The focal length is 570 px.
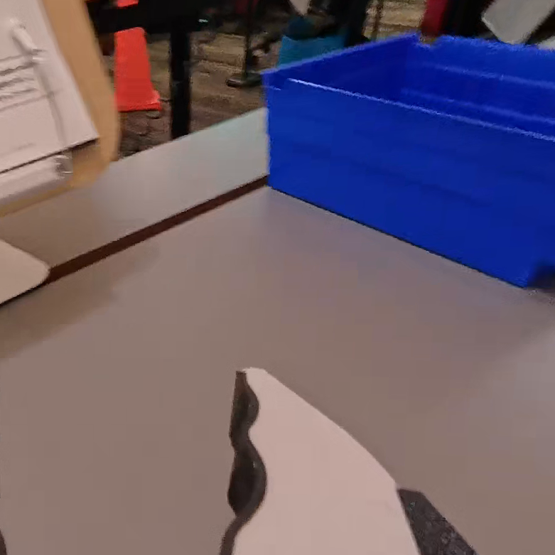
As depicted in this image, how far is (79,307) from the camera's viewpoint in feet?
1.404

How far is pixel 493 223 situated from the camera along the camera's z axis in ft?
1.614

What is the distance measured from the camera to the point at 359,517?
0.278 ft

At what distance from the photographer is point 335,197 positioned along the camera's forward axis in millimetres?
586

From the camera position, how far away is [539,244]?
474 millimetres

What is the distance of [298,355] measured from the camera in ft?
1.308

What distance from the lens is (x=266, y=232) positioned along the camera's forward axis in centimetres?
55.5

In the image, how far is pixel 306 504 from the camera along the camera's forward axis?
3.37 inches
